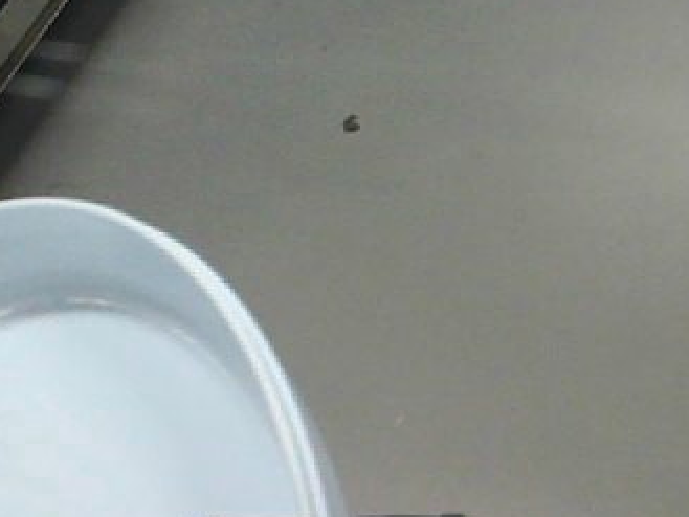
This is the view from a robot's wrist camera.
I need to know: is point (x=539, y=225) nearer the camera than point (x=547, y=492) is?
a. No
b. Yes
a. No
Depth of point (x=388, y=57) from the viewer?
a. 1.05 meters
b. 1.69 meters
b. 1.69 meters
I need to know: is point (x=419, y=97) over 2 meters from the camera?
a. No
b. Yes
a. No
Please tell me the depth of point (x=497, y=132) as seen from the camera.
a. 2.70 meters
b. 1.54 meters
b. 1.54 meters
distance from camera to point (x=403, y=168)?
a. 1.06 meters
b. 1.55 meters
b. 1.55 meters
